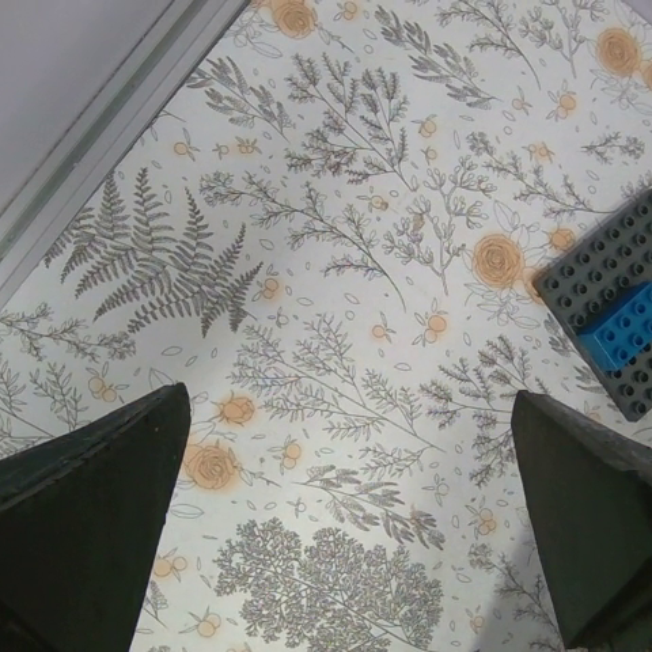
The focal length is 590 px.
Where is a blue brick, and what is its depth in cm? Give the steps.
Pixel: (635, 319)
Edges: (610, 307), (644, 344)
Size in the image = sqrt((644 - 610)^2 + (344 - 307)^2) = 50 px
Actual size: about 3.5 cm
Depth = focal length * actual size / size in the image = 590 * 3.5 / 50 = 41.3 cm
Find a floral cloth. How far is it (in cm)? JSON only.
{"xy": [394, 146], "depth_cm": 41.2}
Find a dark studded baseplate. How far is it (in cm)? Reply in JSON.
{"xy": [639, 250], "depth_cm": 43.7}
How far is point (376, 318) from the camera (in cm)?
40.0
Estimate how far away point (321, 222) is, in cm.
39.6
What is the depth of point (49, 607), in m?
0.085
